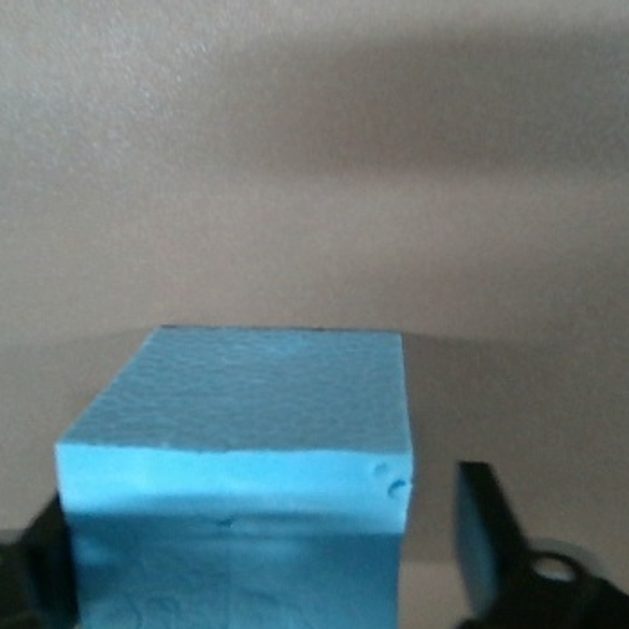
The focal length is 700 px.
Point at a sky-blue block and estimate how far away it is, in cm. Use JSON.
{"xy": [237, 471], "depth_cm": 10.8}
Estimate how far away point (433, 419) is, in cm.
16.5
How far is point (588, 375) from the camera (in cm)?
16.1
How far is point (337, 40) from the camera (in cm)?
14.7
